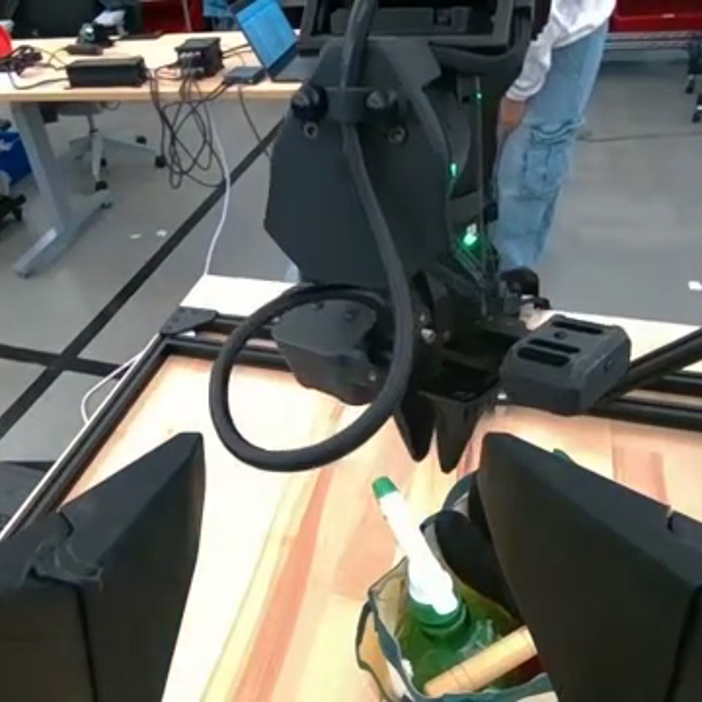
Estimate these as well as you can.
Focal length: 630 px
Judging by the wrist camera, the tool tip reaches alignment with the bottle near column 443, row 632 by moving down.
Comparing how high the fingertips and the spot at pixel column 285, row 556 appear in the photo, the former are higher.
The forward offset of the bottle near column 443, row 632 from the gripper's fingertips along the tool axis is 209 mm.
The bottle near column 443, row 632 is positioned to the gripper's right.
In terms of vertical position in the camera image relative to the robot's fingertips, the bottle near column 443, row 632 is further down.
